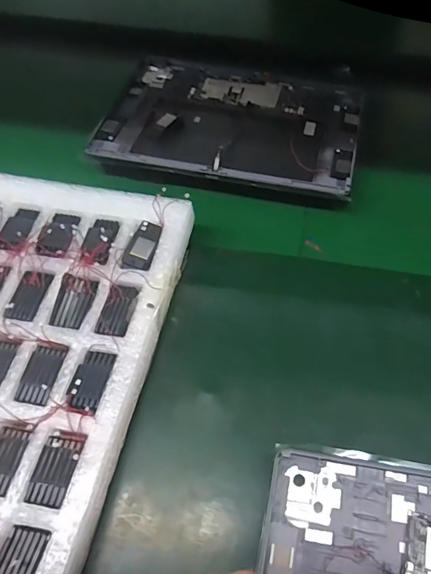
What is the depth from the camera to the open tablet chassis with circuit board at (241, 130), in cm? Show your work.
Opposite edges: (103, 117), (356, 158)
Real size across the view ≈ 25.5 cm
Apparent size = √((356 - 103)² + (158 - 117)²) = 256 px
Focal length ≈ 440 px
Distance from the camera = focal length × real size / apparent size = 440 × 25.5 / 256 = 43.8 cm
